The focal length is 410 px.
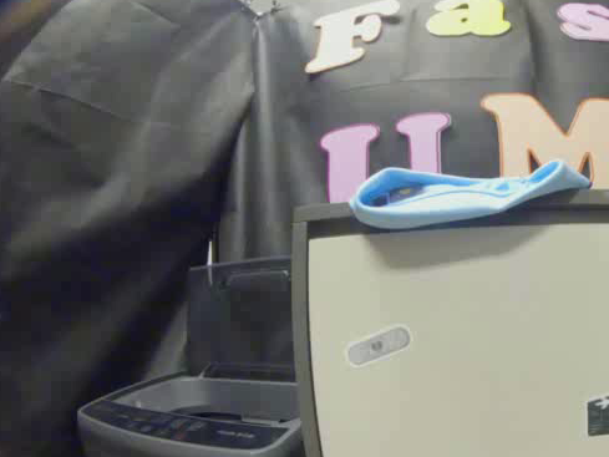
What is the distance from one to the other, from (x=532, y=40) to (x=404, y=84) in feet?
1.134

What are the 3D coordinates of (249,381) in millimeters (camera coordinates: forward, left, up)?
(581, 96, -251)

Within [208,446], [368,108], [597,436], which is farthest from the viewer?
[368,108]

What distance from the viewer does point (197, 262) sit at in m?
0.940

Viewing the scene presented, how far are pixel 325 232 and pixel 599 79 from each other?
32.43 inches

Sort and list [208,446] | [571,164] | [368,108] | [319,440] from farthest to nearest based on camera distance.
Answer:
[368,108] > [571,164] > [208,446] > [319,440]

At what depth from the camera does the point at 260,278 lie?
698 millimetres

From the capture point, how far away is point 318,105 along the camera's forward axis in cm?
101.3

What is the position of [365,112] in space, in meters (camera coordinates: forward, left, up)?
(0.935, -0.118, 0.314)

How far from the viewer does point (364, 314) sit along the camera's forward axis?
0.322 m

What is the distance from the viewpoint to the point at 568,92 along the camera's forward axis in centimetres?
73.4

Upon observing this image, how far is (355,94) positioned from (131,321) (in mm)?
752

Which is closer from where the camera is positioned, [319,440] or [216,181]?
[319,440]

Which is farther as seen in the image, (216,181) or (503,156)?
(216,181)

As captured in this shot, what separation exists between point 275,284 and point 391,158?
0.408 meters

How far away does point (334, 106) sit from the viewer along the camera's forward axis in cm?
98.7

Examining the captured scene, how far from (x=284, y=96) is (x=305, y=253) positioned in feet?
2.749

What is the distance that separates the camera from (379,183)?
328 mm

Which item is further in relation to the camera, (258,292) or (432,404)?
(258,292)

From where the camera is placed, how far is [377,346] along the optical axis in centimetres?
31.2

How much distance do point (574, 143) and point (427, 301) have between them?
0.638 m

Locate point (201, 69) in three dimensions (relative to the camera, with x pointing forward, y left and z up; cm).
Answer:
(100.1, 32.6, 49.4)

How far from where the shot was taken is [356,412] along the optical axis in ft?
1.019
